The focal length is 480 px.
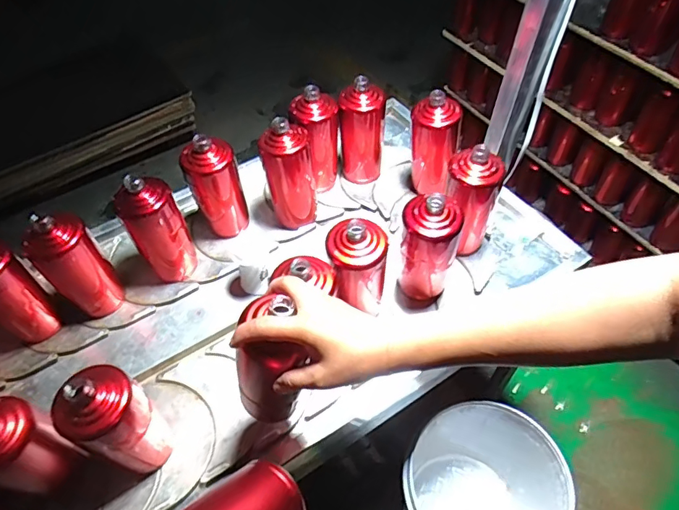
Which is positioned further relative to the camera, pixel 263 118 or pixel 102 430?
pixel 263 118

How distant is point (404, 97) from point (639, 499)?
1.786 metres

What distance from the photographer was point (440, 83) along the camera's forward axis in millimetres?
2043

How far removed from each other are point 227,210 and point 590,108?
1.058 metres

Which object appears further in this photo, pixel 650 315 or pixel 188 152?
pixel 188 152

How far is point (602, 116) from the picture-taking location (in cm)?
129.0

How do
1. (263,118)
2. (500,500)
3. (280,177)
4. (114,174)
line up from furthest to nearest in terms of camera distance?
(263,118) → (114,174) → (500,500) → (280,177)

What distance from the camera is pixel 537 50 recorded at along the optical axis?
2.581 ft

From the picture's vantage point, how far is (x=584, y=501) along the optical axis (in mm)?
1239

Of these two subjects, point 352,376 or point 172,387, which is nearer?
point 352,376

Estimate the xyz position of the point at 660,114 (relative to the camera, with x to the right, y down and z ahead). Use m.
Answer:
(0.755, -0.331, 1.132)

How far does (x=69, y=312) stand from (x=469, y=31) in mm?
1570

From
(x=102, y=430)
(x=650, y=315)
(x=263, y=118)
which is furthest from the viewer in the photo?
(x=263, y=118)

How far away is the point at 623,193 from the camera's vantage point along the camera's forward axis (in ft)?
4.512

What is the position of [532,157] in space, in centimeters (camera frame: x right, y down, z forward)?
(62.4, -31.6, 156.1)

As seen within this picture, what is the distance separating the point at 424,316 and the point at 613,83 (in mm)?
901

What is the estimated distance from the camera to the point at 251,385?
51.5 centimetres

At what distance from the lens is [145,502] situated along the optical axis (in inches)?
23.84

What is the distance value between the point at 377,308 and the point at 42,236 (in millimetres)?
491

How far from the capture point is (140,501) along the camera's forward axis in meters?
0.606

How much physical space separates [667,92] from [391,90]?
4.238 feet

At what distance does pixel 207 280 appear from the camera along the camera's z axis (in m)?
0.811

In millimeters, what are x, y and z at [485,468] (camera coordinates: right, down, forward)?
(371, 544, 1227)
